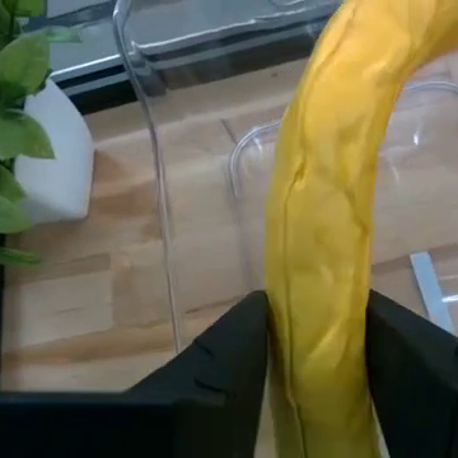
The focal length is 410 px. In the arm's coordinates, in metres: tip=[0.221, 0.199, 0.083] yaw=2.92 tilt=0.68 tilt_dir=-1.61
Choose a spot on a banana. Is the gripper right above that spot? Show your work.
Banana: pixel (327, 242)
Spot straight below the gripper: (315, 304)
Offset right in the picture ≈ 0.004 m
Offset up in the picture ≈ 0.010 m
Picture right, in the arm's axes = (cos(yaw), sin(yaw)) = (cos(2.92), sin(2.92)) = (-0.976, 0.220)
Picture up, in the arm's axes = (-sin(yaw), cos(yaw)) = (-0.220, -0.976)
Move = offset right * picture right + offset up * picture up = 0.004 * (-0.976, 0.220) + 0.010 * (-0.220, -0.976) = (-0.006, -0.009) m
Goal = tip + move = (0.221, 0.199) + (-0.006, -0.009) = (0.215, 0.190) m
Distance to move = sqrt((-0.006)^2 + (-0.009)^2) = 0.011 m
Lined up (within 0.02 m)? 0.011 < 0.02, so yes
